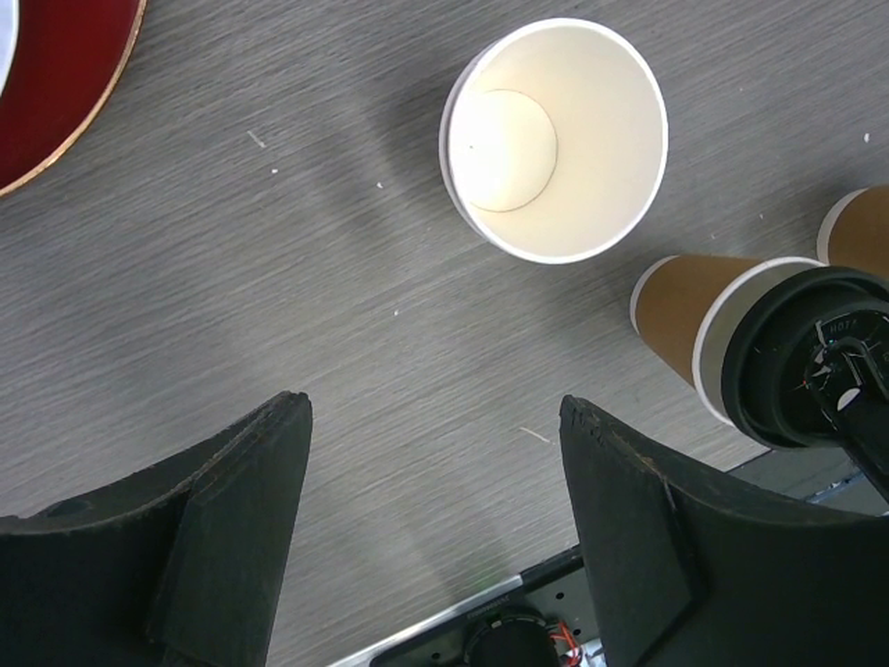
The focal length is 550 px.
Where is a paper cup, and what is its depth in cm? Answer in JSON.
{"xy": [553, 135], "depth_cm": 28.7}
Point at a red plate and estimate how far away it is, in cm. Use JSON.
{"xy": [75, 42], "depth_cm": 24.8}
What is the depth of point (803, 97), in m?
0.325
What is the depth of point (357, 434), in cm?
34.2
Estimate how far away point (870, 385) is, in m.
0.226
